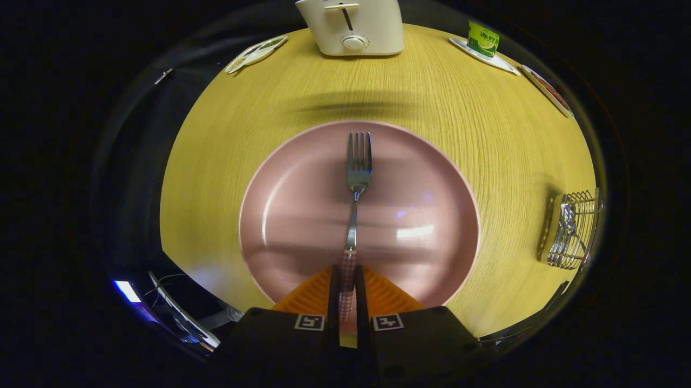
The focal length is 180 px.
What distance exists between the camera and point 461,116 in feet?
0.466

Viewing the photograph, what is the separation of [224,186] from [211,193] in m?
0.032

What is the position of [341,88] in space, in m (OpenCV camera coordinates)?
(-0.010, -0.155, 0.171)

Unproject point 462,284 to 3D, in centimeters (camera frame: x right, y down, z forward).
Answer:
(9.4, 8.0, 10.9)

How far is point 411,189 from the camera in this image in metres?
0.140

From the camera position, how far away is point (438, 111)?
0.485ft

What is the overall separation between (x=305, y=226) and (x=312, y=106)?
0.504 ft

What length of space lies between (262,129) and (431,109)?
7.76 inches

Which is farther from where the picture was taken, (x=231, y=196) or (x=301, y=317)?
(x=231, y=196)

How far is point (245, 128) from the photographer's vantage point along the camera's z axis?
190 mm

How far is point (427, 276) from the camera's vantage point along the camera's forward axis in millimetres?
130

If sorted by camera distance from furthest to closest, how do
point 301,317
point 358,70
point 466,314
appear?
1. point 358,70
2. point 466,314
3. point 301,317

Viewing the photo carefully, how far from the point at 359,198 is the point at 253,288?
18.2 centimetres

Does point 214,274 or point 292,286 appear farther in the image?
point 214,274

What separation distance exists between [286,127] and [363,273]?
187mm

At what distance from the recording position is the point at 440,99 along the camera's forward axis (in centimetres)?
14.8

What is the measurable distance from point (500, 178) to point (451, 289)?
0.428 ft

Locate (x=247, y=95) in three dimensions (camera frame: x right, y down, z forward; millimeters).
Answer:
(-169, -201, 203)

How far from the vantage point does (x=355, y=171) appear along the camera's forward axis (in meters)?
0.146

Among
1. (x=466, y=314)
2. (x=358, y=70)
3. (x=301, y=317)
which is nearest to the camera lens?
(x=301, y=317)

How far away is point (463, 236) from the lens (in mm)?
124

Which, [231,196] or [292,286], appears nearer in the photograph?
[292,286]

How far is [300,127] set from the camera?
0.173 m
